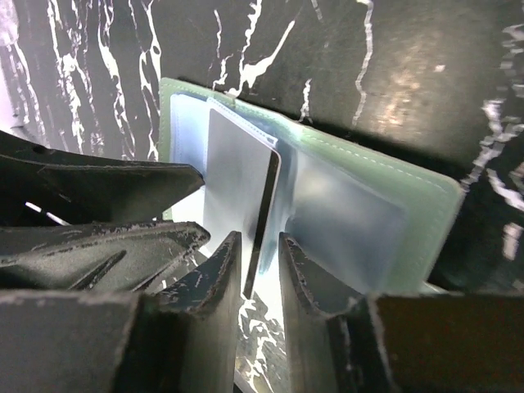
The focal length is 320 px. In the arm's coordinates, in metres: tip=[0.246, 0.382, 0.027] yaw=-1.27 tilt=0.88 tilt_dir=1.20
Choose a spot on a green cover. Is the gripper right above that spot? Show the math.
Green cover: pixel (430, 196)
Spot straight below the gripper: (263, 240)
Error right in the picture ≈ 0.065 m
Error up in the picture ≈ 0.036 m
Picture right, in the arm's axes = (cos(yaw), sin(yaw)) = (cos(-1.27), sin(-1.27)) = (0.296, -0.955)
Picture up, in the arm's axes = (-sin(yaw), cos(yaw)) = (0.955, 0.296)
Move = error right × picture right + error up × picture up = 0.065 × (0.296, -0.955) + 0.036 × (0.955, 0.296) = (0.054, -0.051) m
Target = tip + move = (0.246, 0.382) + (0.054, -0.051) = (0.300, 0.331) m
Distance to move = √(0.054² + (-0.051)²) = 0.074 m
Lined up (within 0.02 m)? 0.074 ≥ 0.02, so no
